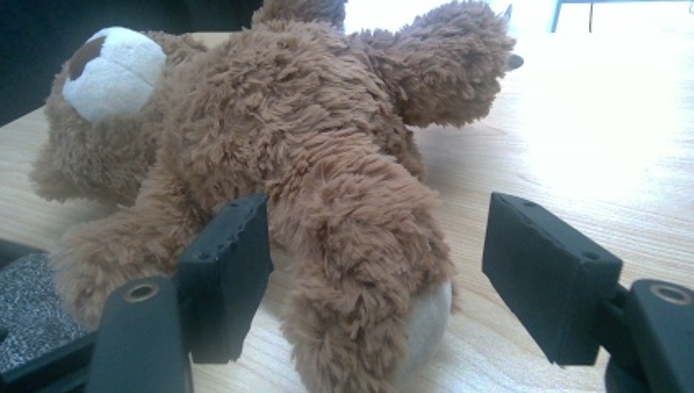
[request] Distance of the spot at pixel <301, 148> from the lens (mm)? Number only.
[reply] 170
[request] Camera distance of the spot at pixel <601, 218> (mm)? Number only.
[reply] 205
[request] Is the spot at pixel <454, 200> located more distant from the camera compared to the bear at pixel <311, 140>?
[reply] Yes.
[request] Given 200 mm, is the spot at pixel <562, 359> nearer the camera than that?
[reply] Yes.
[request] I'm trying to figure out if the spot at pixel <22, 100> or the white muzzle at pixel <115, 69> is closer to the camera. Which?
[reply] white muzzle at pixel <115, 69>
